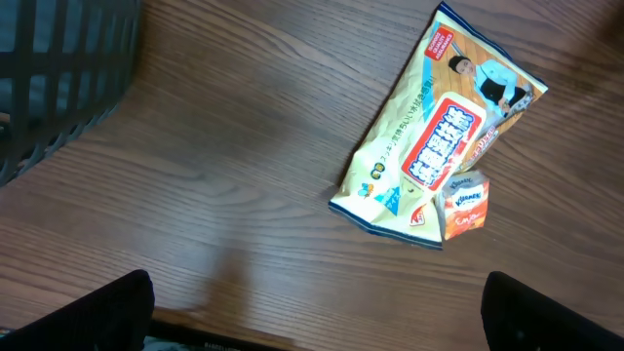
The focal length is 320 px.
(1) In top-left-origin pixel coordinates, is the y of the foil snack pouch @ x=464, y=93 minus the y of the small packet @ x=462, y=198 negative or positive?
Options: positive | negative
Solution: negative
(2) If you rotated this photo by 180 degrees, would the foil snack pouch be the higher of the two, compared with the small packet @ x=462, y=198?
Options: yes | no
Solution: no
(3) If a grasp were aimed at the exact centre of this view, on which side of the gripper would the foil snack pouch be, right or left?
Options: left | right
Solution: right
